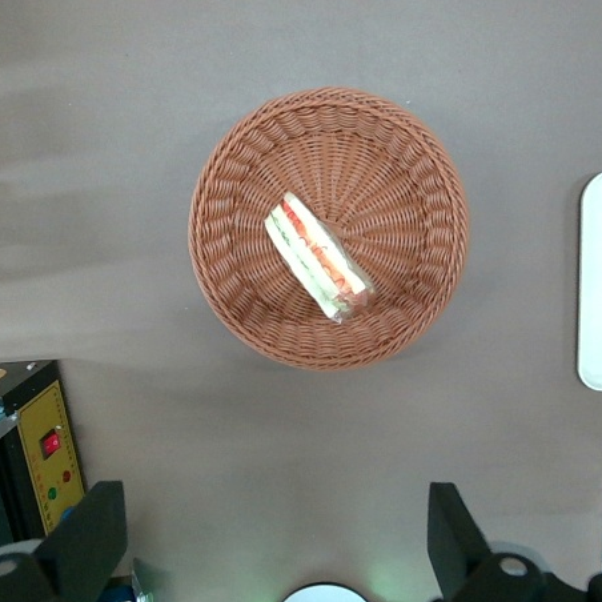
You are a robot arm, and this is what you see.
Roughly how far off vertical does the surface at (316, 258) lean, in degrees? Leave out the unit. 57
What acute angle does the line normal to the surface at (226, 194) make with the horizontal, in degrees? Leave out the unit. 33
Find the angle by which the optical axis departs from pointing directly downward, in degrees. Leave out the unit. 14
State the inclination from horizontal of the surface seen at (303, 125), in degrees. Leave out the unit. 59
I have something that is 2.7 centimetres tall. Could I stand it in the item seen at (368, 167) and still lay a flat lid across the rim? Yes
